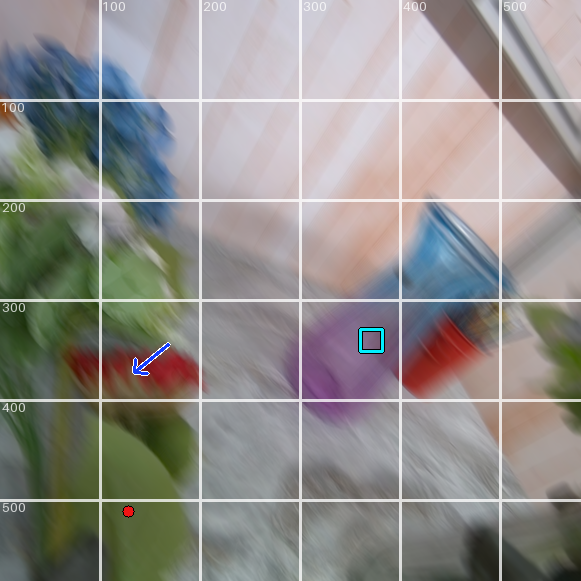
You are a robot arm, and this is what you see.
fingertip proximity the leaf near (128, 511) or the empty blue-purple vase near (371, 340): leaf
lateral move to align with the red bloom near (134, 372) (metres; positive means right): -0.09
